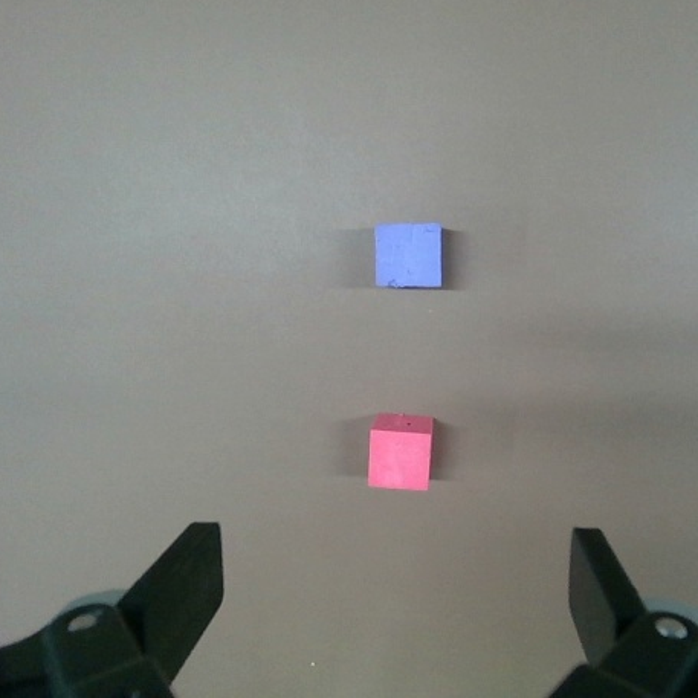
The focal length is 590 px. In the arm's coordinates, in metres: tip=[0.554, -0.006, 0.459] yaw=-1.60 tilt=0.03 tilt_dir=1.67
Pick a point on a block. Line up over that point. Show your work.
Block: pixel (400, 439)
Where the gripper would land: (436, 356)
Offset right in the picture: about -0.035 m
Offset up in the picture: about -0.073 m
Picture right, in the arm's axes = (cos(yaw), sin(yaw)) = (cos(-1.60), sin(-1.60)) = (-0.029, -1.000)
Picture up, in the arm's axes = (-sin(yaw), cos(yaw)) = (1.000, -0.029)
Move = offset right * picture right + offset up * picture up = -0.035 * (-0.029, -1.000) + (-0.073) * (1.000, -0.029) = (-0.072, 0.037) m
Target = tip + move = (0.554, -0.006) + (-0.072, 0.037) = (0.482, 0.031) m
Distance to move = sqrt((-0.072)^2 + 0.037^2) = 0.081 m
Lined up before the move (within 0.02 m)? 0.081 >= 0.02, so no
